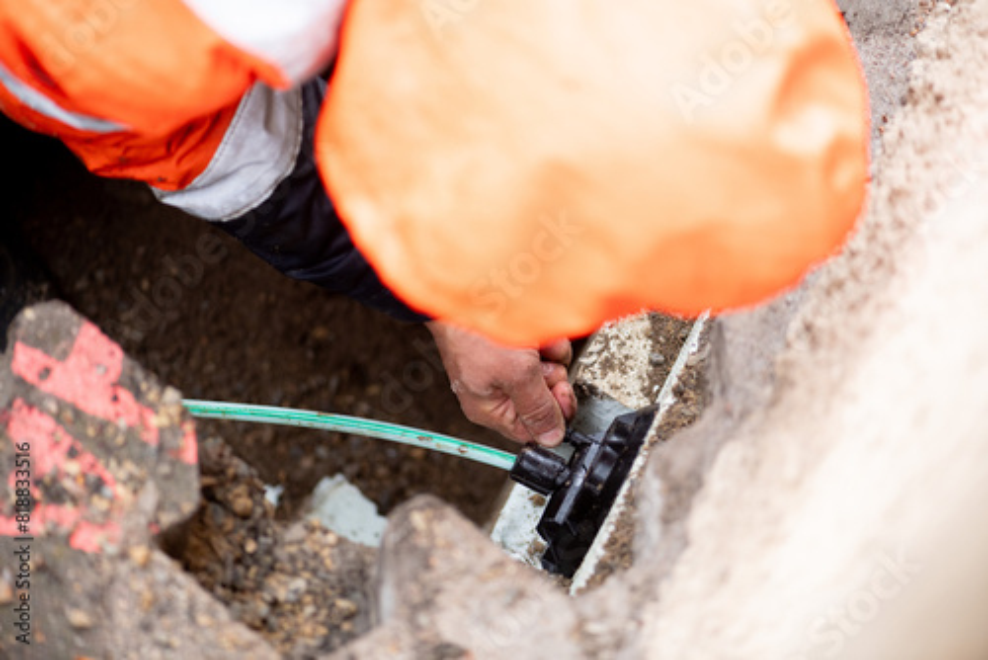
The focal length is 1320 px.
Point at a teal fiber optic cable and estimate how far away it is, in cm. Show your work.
Pixel: (348, 427)
Opposite edges: (186, 400), (510, 455)
Size in the image = sqrt((510 - 186)^2 + (455 - 400)^2) = 329 px
Physical size ≈ 22.0 cm
Depth = focal length * physical size / size in the image = 1320 * 22.0 / 329 = 88.3 cm
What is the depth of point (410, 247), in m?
0.64
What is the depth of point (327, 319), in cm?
124.8
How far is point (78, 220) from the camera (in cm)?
120.3
